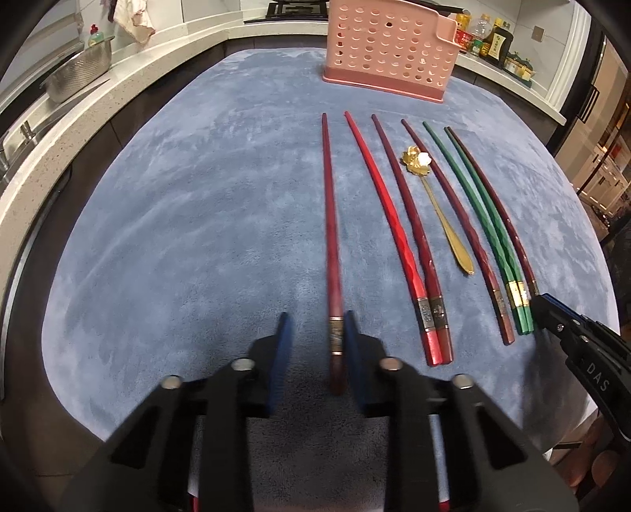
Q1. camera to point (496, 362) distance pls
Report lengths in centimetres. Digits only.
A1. 11.0

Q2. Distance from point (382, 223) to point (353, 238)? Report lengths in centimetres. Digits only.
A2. 2.4

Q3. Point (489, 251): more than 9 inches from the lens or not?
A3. Nope.

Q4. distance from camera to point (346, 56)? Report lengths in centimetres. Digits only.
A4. 23.6

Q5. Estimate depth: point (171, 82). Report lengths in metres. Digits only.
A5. 0.318

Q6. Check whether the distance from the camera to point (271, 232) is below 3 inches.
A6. Nope.

